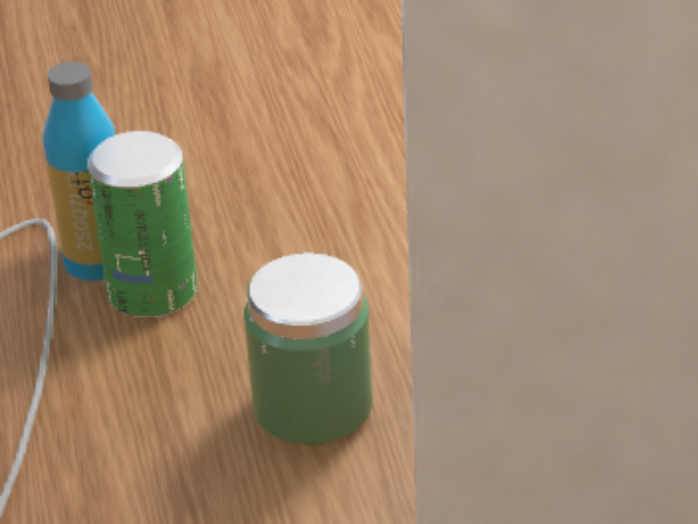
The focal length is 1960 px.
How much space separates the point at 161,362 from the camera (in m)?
1.369

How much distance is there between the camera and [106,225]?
1.364 metres

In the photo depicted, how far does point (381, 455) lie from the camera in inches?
50.54

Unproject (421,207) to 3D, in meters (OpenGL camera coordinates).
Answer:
(0.037, 0.028, -1.008)

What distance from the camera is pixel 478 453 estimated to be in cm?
109.2

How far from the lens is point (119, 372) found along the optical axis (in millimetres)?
1363

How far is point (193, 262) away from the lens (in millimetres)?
1408

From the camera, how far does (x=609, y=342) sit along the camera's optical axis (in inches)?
39.33

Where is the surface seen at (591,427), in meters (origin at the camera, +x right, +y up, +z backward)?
(0.129, -0.088, -1.039)

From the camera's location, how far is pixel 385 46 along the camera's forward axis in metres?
1.693

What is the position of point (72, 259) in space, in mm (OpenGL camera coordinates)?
(-203, 2, -1441)

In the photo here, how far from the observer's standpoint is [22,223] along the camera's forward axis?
149.9 cm
